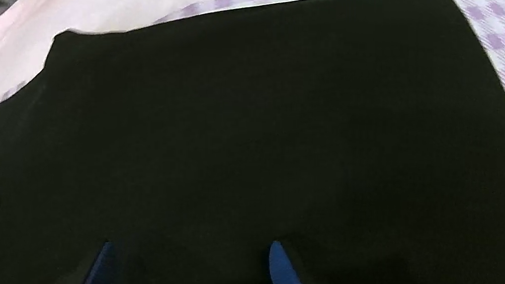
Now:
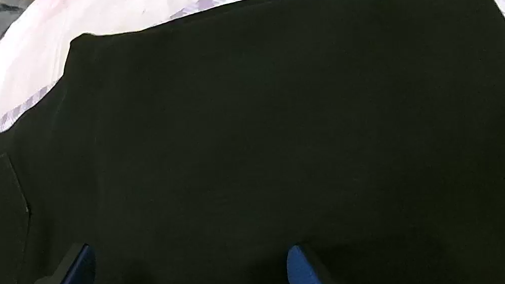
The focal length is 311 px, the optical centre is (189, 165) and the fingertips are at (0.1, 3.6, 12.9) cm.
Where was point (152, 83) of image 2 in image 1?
[130, 80]
